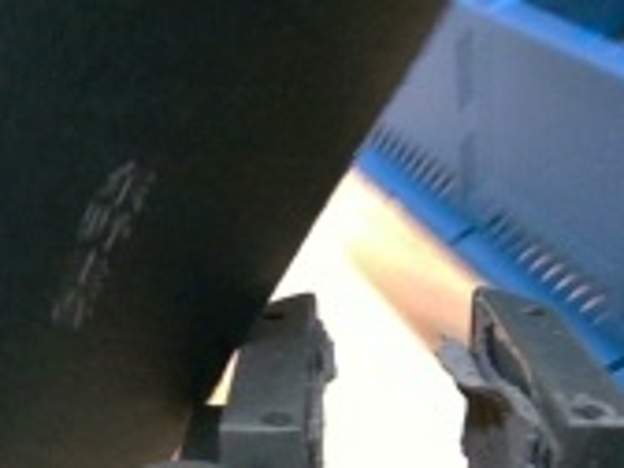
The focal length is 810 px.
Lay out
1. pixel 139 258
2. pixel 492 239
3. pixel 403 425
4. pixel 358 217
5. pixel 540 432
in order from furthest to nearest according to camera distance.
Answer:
pixel 358 217 → pixel 492 239 → pixel 403 425 → pixel 139 258 → pixel 540 432

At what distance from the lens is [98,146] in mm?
89

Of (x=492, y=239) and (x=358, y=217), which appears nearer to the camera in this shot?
(x=492, y=239)

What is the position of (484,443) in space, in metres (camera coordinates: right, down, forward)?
(0.021, 0.026, 0.097)

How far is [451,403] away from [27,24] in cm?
18.7

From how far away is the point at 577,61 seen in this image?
0.691 feet

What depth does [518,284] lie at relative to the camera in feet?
0.891

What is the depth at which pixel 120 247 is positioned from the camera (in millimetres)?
97

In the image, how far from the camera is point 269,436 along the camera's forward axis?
73 millimetres

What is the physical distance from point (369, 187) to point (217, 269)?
243 mm

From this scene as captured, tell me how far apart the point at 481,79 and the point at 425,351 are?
0.287ft

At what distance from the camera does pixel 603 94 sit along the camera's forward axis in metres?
0.206

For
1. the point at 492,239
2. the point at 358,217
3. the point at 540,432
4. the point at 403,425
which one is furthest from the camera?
the point at 358,217

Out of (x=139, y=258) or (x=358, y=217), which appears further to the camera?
(x=358, y=217)

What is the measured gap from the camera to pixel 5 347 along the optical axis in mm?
99

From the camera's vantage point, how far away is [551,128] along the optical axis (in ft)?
0.759

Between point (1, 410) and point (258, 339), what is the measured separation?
38 mm

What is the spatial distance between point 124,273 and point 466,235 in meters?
0.217

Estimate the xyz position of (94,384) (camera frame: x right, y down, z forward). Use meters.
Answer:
(-0.029, 0.020, 0.107)

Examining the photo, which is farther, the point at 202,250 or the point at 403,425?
the point at 403,425

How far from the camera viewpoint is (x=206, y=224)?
0.328 feet

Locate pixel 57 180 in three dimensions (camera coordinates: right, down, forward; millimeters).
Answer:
(-28, -6, 90)
